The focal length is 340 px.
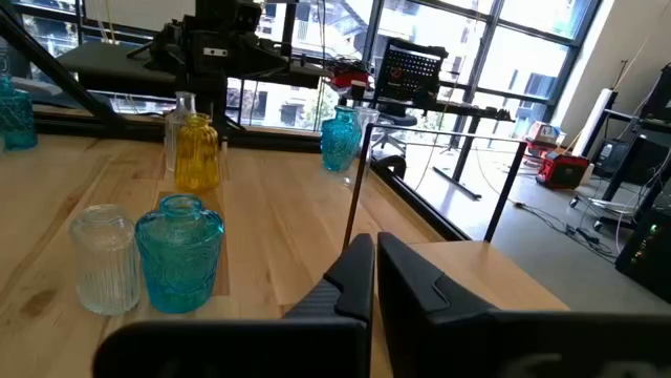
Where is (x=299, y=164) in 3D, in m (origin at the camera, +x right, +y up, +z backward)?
(-0.088, 0.052, -0.705)

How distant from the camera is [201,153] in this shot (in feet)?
1.62

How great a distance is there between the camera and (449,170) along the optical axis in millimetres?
3757

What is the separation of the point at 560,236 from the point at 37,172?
3.19 m

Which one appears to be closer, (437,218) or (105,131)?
(437,218)

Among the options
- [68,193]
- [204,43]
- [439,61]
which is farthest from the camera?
[439,61]

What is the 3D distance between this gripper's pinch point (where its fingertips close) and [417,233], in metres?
0.43

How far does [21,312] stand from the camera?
0.885 feet

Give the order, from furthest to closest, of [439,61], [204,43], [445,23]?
1. [445,23]
2. [439,61]
3. [204,43]

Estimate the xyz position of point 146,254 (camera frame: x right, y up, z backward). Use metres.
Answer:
(-0.155, -0.052, -0.268)

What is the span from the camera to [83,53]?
1024 millimetres

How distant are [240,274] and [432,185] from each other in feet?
10.36

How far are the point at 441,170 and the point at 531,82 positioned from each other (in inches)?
81.79

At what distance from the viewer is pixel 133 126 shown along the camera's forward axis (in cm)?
65.5

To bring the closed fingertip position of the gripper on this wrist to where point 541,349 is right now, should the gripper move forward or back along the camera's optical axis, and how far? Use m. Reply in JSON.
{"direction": "back", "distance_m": 0.074}

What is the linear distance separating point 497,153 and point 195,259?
15.230 ft

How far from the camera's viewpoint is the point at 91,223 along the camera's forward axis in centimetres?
27.5

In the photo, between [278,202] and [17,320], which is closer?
[17,320]

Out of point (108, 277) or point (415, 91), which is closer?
point (108, 277)

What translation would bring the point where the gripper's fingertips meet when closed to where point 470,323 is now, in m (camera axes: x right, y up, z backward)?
(0.007, 0.000, 0.063)

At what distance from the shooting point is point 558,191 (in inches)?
150.25

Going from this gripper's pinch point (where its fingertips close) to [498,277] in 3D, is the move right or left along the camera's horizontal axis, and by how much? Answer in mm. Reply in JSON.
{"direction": "right", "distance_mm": 160}

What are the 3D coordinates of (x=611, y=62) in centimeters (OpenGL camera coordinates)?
(346.2, 162.7, -433.1)

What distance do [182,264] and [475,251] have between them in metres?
0.32

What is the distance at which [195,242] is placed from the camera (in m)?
0.27

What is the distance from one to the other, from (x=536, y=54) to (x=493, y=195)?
232.4 cm

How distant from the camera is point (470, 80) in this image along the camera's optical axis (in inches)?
169.72
